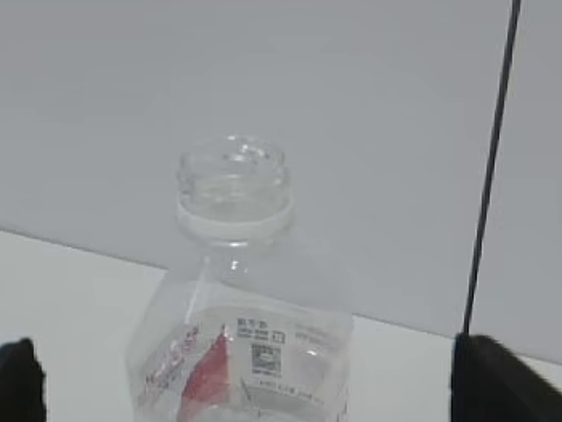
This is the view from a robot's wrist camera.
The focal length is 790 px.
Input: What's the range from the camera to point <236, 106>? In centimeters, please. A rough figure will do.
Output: Roughly 49 cm.
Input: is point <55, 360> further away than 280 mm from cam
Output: Yes.
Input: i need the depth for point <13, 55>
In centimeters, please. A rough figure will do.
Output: The camera is 54 cm from point <13, 55>.
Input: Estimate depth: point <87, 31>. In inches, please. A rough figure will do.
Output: Point <87, 31> sits about 20 in away.
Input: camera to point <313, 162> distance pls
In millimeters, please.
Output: Roughly 489 mm from the viewpoint.
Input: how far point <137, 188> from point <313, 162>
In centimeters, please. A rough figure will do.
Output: I'd say 14 cm.
